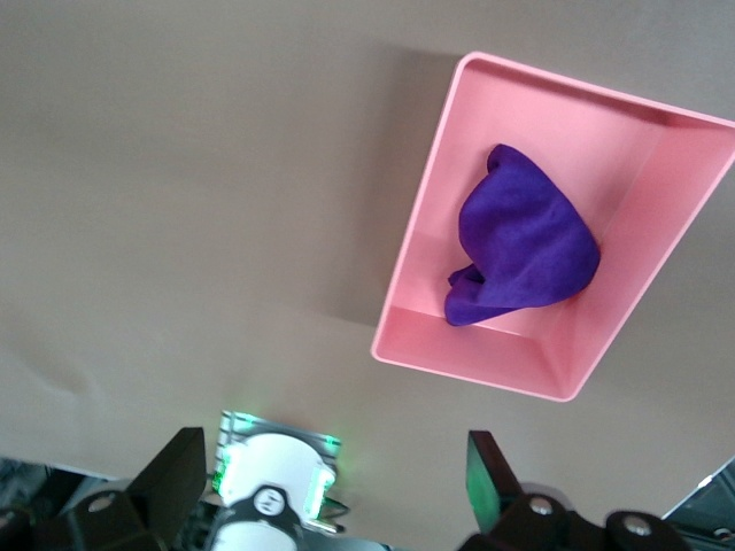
Judging by eye, the spot at pixel (402, 216) is 0.515 m from the camera.
The distance between the camera and the pink bin at (419, 247) comes out to 0.533 m.
The pink bin at (419, 247) and the purple cloth at (524, 234) sit about 0.121 m from each other.
The estimated depth of the purple cloth at (524, 234) from the camera is 0.474 m.
